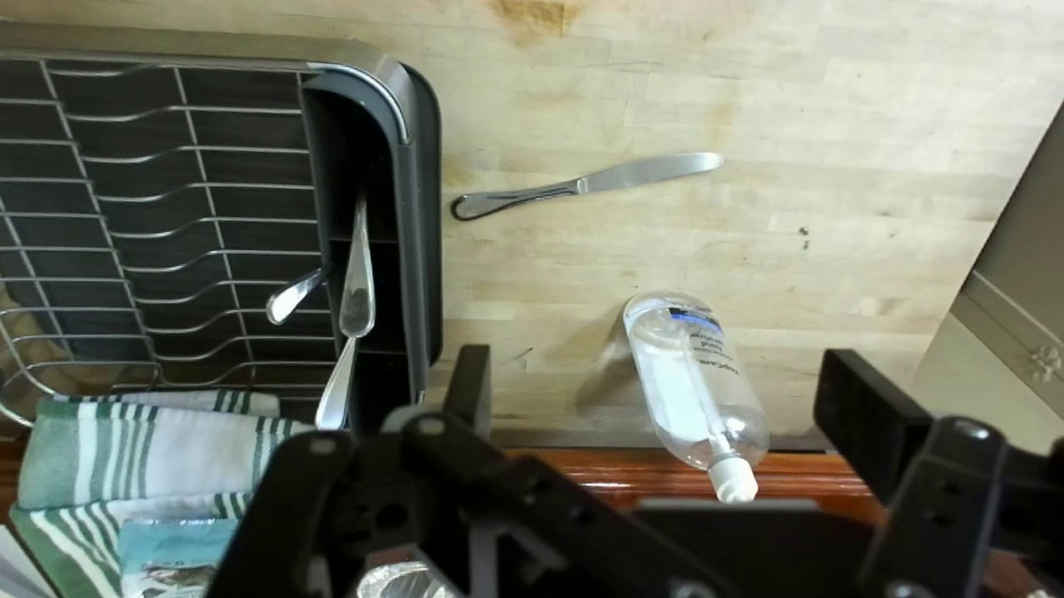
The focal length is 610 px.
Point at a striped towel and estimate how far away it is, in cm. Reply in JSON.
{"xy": [130, 458], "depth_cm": 51.3}
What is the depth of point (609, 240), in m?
0.589
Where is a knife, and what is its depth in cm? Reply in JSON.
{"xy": [655, 169], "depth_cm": 54.9}
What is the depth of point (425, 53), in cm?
49.0
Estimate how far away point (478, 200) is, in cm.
56.1
